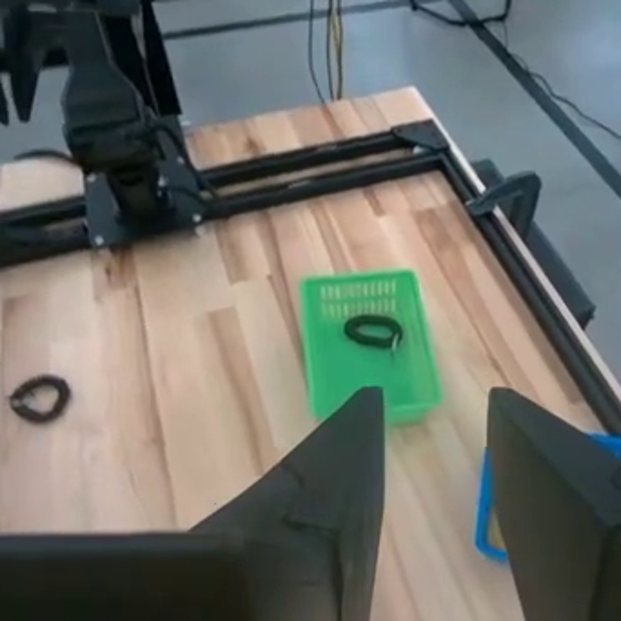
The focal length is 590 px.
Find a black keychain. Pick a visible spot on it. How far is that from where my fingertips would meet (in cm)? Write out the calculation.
Where the fingertips would meet: pixel (441, 412), depth ≈ 10.9 cm
Black keychain: pixel (367, 324), depth ≈ 60.9 cm
Forward = object depth - fingertip depth = 60.9 - 10.9 = 50.0 cm
Right of the fingertips ≈ -2.8 cm
Down from the fingertips ≈ -0.6 cm
Total distance = √(forward² + right² + down²) = √(50.0² + (-2.8)² + (-0.6)²) = 50.1 cm
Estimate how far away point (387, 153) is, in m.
0.775
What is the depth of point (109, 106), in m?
0.550
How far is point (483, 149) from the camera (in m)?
2.155
